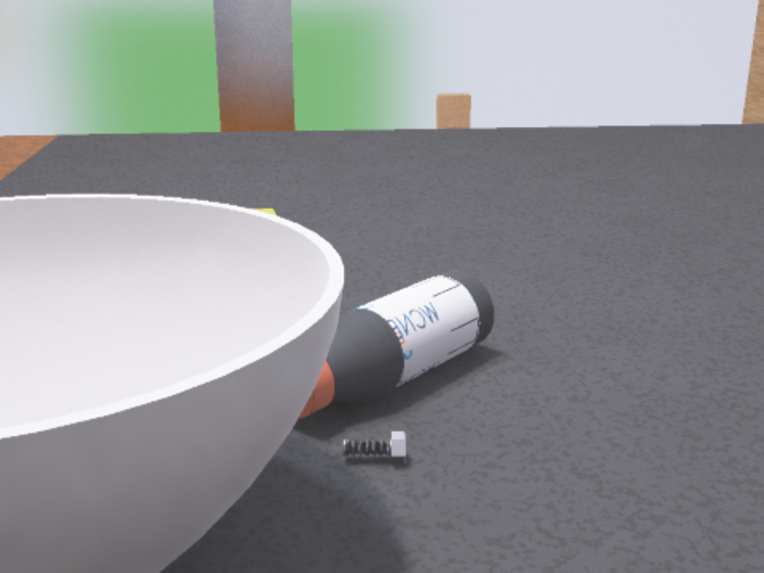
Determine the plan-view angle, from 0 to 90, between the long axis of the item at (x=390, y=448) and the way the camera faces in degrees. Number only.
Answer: 90
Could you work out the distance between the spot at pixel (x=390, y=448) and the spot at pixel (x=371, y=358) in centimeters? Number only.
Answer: 5.1
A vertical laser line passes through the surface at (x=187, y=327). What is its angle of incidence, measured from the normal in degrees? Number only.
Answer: 57
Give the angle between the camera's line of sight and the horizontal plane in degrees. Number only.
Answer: 19
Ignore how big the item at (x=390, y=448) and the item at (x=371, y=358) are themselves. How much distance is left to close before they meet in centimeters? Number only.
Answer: 2.2
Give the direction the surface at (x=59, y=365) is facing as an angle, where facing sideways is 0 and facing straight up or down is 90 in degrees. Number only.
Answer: 39
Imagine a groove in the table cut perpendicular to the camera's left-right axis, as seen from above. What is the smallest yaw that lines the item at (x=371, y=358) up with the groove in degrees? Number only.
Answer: 40
